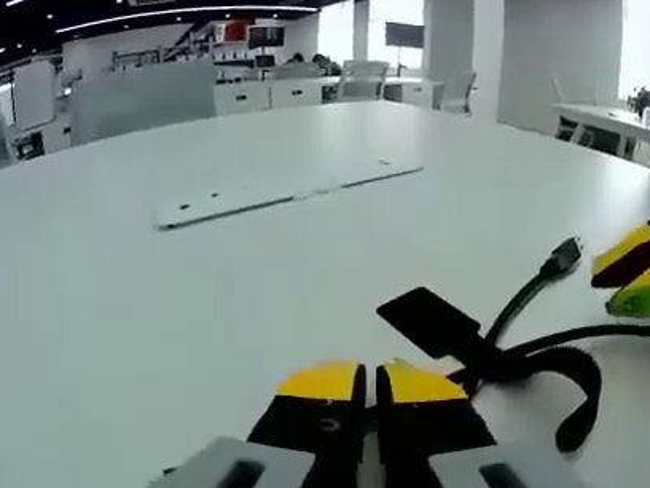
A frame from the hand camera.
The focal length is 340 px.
Checking: how far is the spot at pixel (233,110) from my camera right now?
About 2.05 meters from the camera.

Checking: how far is the spot at pixel (182,263) from my camera right now?
About 0.22 meters from the camera.

Checking: how far is the spot at pixel (622,364) from my camera right now?
About 0.11 meters from the camera.

Checking: how far is the spot at pixel (526,281) from my camera right now?
About 0.19 meters from the camera.

Checking: how far is the spot at pixel (481,39) from my camera right now?
About 3.33 meters from the camera.

